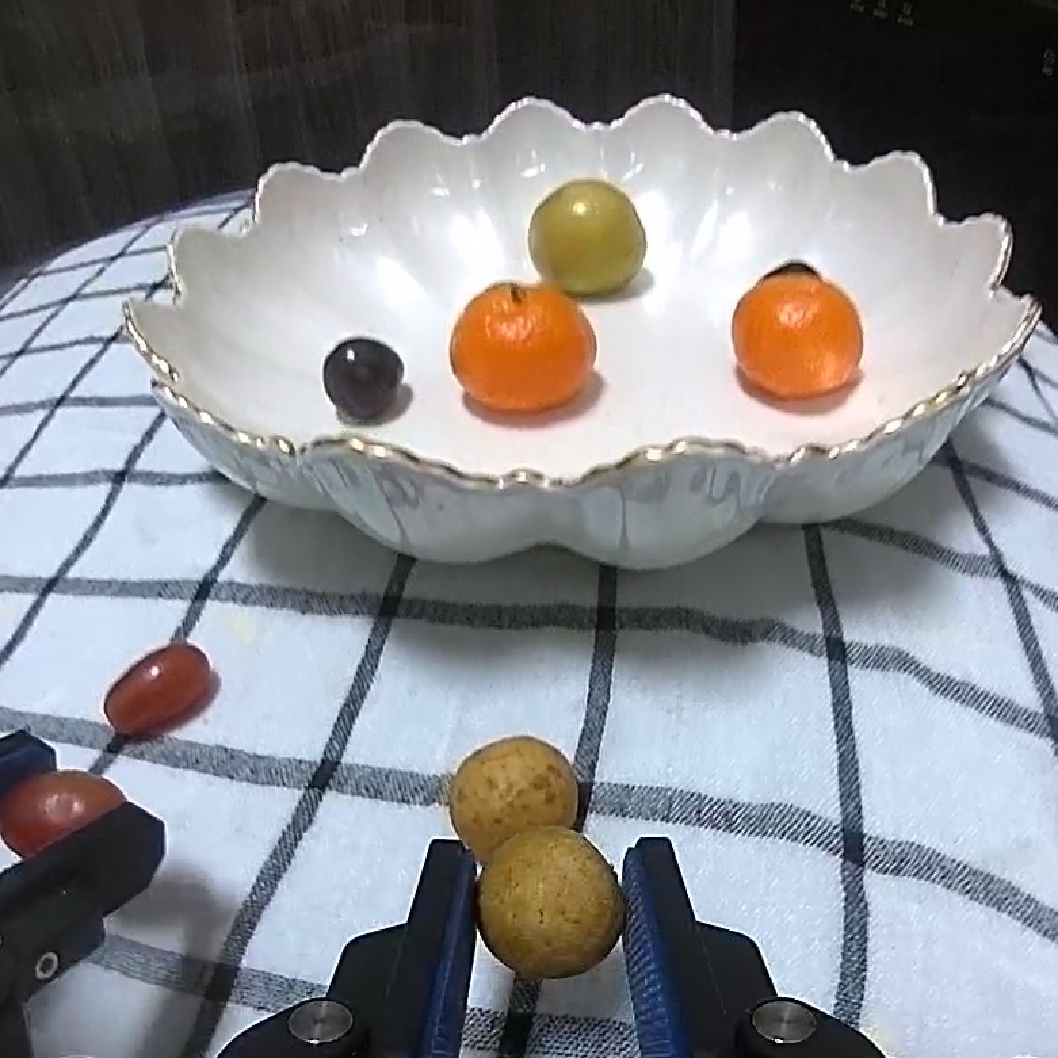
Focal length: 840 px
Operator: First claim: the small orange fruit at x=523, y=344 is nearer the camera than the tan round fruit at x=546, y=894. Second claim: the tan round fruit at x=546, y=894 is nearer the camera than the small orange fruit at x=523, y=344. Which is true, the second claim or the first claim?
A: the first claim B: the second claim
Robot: B
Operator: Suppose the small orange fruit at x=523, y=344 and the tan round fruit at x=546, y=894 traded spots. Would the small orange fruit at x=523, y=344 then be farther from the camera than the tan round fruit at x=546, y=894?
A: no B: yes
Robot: A
